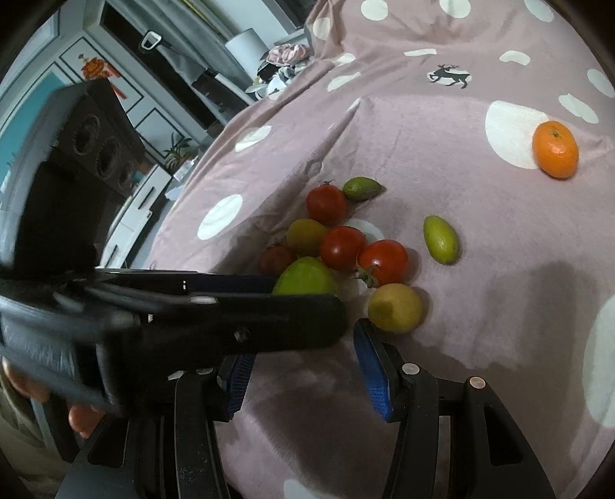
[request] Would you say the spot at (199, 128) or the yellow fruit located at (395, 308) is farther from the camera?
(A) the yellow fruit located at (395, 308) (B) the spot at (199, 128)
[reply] B
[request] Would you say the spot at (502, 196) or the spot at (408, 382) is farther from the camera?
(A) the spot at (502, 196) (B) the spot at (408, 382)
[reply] A
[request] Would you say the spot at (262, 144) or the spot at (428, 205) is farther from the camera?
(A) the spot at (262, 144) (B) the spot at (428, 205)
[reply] A
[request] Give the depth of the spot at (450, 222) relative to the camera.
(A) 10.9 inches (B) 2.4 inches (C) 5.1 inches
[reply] C
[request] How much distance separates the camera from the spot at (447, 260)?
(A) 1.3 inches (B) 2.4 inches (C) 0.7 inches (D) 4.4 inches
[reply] D
